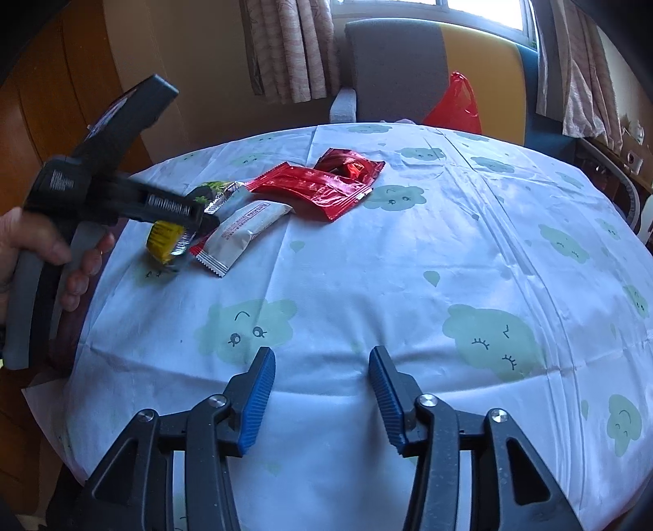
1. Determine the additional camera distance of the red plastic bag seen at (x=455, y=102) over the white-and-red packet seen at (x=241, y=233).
252 mm
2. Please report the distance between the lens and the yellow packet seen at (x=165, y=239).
188 mm
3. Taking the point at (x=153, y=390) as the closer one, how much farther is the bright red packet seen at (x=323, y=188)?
95 mm
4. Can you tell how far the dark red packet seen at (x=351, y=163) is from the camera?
232 mm
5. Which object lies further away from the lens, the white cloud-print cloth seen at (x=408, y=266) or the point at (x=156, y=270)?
The point at (x=156, y=270)
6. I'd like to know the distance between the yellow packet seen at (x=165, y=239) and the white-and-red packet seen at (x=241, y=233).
74 mm
